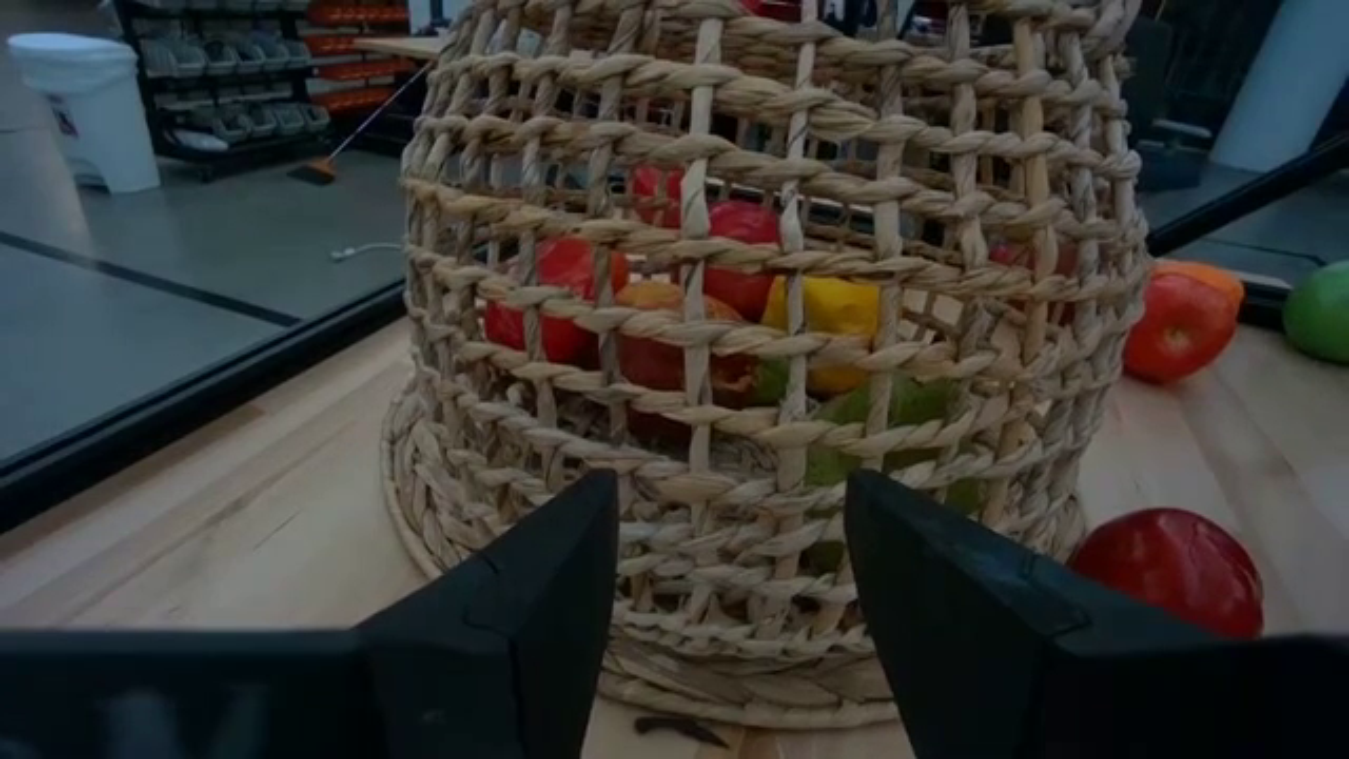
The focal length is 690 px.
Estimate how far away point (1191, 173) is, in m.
3.56
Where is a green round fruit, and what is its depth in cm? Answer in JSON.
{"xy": [1318, 302], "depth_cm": 56.6}
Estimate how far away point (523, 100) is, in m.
0.21
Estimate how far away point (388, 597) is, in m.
0.27
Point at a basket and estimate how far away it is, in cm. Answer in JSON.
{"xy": [934, 161], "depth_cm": 20.4}
